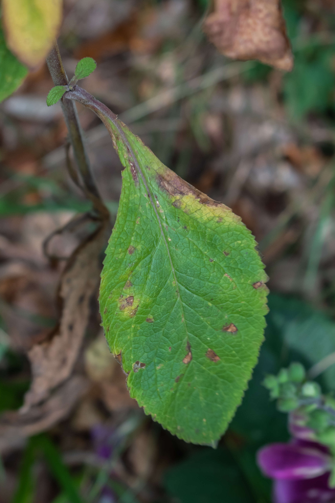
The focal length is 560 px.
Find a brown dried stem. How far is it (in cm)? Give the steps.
Position in the image: (75, 131)
Endpoints: (51, 50), (104, 216)
Apparent size = sqrt((104 - 51)^2 + (216 - 50)^2) = 174 px
Real size: about 5.0 cm
Depth = focal length * real size / apparent size = 560 * 5.0 / 174 = 16.1 cm
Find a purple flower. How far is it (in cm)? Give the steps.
Position in the image: (293, 461)
Endpoints: (257, 460), (330, 461)
Apparent size = sqrt((330 - 257)^2 + (461 - 460)^2) = 73 px
Real size: about 3.0 cm
Depth = focal length * real size / apparent size = 560 * 3.0 / 73 = 23.0 cm
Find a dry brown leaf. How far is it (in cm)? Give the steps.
Position in the image: (71, 322)
Endpoints: (24, 412), (102, 225)
Apparent size = sqrt((102 - 24)^2 + (412 - 225)^2) = 203 px
Real size: about 7.5 cm
Depth = focal length * real size / apparent size = 560 * 7.5 / 203 = 20.7 cm
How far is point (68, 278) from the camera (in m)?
0.19
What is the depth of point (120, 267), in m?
0.15
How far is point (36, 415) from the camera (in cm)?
27.2
